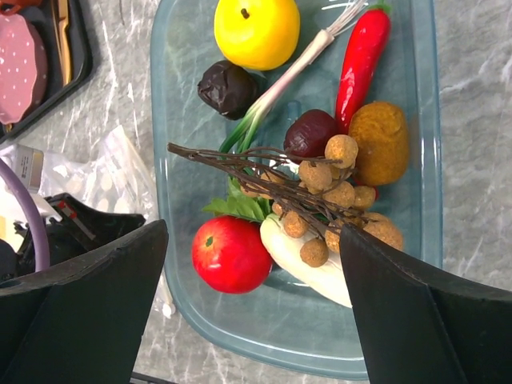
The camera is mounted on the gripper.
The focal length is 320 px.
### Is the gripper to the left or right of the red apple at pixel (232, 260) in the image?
Right

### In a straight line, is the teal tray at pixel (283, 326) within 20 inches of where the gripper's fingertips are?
Yes

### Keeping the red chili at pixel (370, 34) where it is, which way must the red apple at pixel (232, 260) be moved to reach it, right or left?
Right

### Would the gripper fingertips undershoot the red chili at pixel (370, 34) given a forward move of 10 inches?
No

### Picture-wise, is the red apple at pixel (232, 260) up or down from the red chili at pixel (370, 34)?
Down

